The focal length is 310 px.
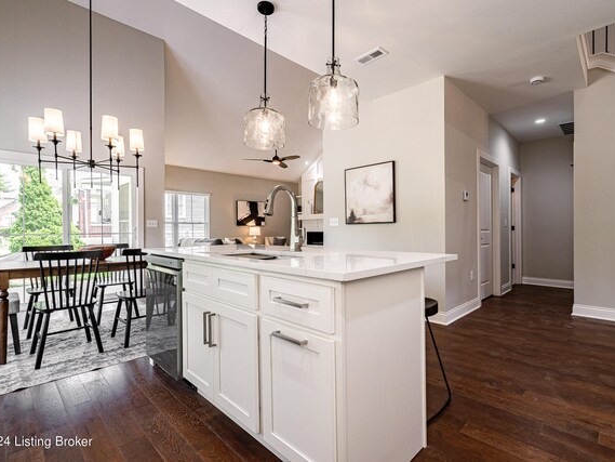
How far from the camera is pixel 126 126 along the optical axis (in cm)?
491

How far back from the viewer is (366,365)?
3.85ft

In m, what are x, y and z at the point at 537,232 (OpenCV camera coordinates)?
(4.23, 0.02, 5.54)

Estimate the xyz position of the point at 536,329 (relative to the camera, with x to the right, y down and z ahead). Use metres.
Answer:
(2.36, 1.01, 3.10)

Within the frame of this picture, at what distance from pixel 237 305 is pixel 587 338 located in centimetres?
332

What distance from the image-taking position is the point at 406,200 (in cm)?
355

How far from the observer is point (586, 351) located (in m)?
2.54

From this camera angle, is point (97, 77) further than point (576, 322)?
Yes

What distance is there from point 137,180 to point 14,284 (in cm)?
202

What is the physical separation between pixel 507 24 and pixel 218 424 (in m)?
3.44

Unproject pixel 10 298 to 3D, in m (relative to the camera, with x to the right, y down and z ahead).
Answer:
(-2.58, 0.58, 2.77)

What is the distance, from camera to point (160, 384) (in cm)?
215

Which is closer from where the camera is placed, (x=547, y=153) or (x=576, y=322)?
(x=576, y=322)

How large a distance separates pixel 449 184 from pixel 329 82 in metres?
2.05

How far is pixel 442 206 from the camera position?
3246mm

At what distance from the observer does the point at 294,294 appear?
1235 mm

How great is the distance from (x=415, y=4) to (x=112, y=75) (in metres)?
4.60

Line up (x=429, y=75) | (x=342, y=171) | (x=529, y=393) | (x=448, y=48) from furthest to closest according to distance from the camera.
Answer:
1. (x=342, y=171)
2. (x=429, y=75)
3. (x=448, y=48)
4. (x=529, y=393)

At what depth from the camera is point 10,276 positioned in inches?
104

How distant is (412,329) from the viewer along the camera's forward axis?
4.66 feet

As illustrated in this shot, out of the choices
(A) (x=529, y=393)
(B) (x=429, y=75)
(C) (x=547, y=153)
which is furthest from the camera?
(C) (x=547, y=153)

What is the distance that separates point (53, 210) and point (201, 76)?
342 centimetres
